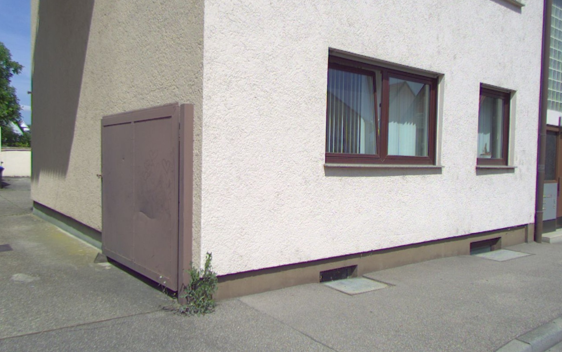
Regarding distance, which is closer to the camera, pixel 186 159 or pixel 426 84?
pixel 186 159

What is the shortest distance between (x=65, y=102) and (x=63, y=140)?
0.70 meters

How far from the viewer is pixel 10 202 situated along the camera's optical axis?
41.9 feet

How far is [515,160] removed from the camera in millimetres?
8444

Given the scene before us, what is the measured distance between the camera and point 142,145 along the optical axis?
4891mm

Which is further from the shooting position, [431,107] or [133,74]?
[431,107]

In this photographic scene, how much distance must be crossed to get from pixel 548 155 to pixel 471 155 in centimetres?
271

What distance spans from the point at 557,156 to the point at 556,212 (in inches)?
42.8

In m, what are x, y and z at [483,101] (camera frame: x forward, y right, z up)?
(8.37, 3.61, 1.29)

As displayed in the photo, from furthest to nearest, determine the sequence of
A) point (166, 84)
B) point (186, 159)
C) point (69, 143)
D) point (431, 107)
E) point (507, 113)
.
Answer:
1. point (507, 113)
2. point (69, 143)
3. point (431, 107)
4. point (166, 84)
5. point (186, 159)

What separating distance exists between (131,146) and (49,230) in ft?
13.9

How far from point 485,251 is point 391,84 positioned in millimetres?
3586

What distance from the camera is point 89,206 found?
6845 millimetres

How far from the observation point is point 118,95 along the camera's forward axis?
19.0 ft

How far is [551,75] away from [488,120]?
1972 millimetres

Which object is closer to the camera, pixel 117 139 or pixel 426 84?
pixel 117 139

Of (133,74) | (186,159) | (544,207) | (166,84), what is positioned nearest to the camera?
(186,159)

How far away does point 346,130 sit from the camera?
589 centimetres

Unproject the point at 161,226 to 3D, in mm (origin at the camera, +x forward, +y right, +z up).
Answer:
(4626, -1290, -525)

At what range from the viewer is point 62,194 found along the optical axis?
322 inches

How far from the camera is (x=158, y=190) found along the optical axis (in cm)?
465

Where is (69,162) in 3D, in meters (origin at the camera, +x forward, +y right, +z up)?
(7.77, -3.92, 0.24)

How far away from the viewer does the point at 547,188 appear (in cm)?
943
